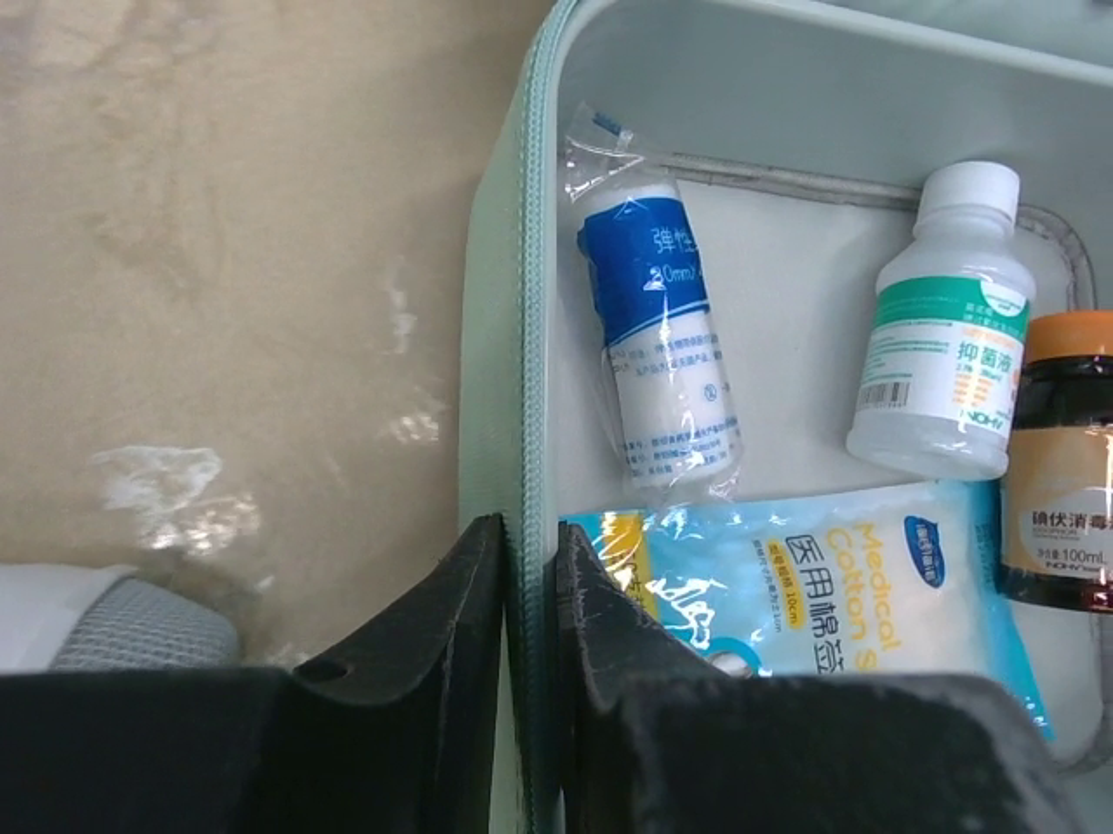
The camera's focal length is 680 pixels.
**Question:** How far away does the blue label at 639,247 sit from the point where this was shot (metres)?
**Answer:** 0.19

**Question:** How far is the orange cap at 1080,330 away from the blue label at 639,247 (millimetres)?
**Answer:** 159

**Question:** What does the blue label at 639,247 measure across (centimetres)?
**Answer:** 3

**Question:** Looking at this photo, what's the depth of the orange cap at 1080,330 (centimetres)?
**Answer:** 23

